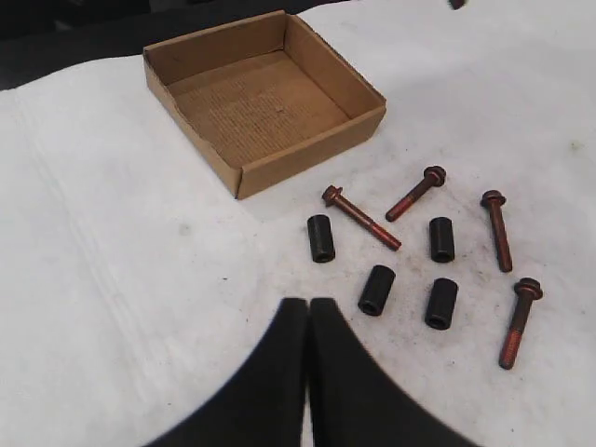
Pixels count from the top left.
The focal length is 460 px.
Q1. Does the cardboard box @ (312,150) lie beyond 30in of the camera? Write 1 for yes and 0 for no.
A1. 0

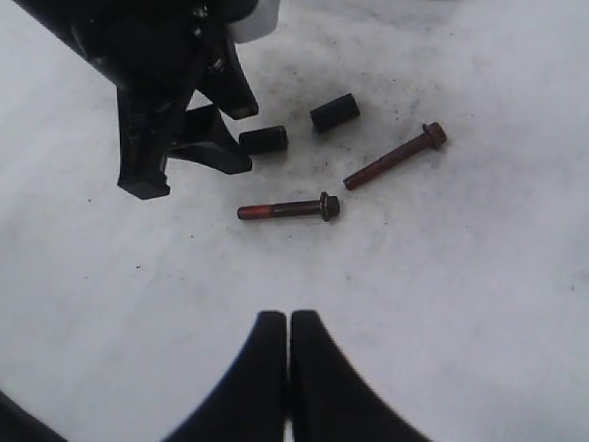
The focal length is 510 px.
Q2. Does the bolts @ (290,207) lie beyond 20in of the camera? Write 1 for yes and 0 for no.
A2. 0

